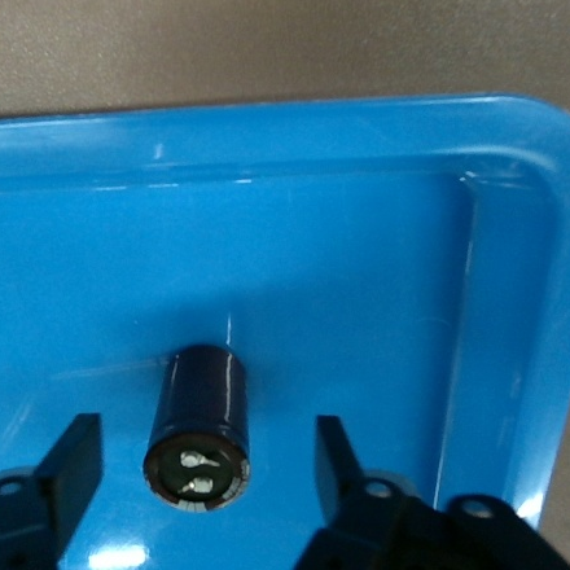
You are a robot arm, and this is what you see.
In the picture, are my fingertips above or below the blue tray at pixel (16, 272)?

below

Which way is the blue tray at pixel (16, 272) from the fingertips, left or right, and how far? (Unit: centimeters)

left by 6.1 centimeters

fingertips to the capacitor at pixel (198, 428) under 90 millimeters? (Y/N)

Y

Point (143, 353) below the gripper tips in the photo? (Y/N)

N

